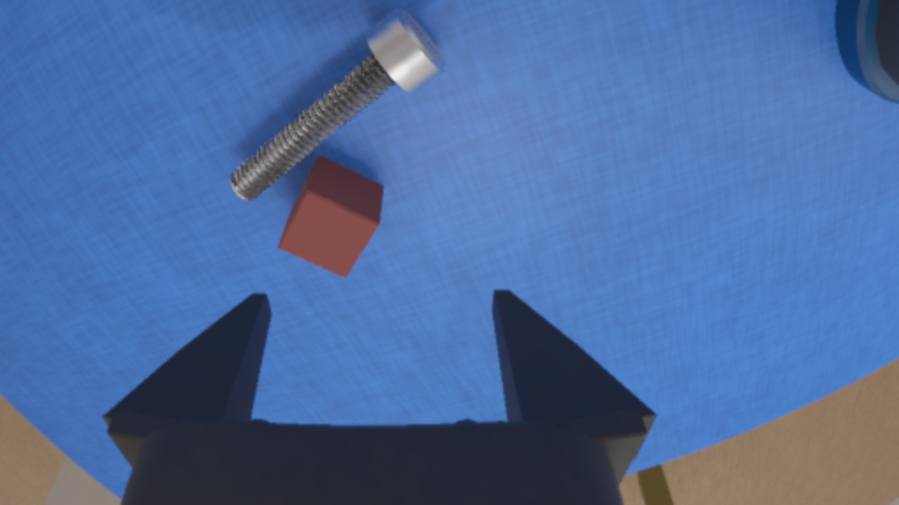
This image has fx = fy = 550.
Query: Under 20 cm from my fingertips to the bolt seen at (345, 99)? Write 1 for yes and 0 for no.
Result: 1
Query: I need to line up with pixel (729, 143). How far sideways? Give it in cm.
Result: Right 16.3 cm.
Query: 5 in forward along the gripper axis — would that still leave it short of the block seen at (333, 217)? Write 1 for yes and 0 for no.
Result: 0
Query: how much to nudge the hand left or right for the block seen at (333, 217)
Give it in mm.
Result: Left 24 mm.
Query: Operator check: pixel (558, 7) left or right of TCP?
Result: Right.
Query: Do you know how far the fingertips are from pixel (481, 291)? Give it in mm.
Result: Approx. 153 mm.
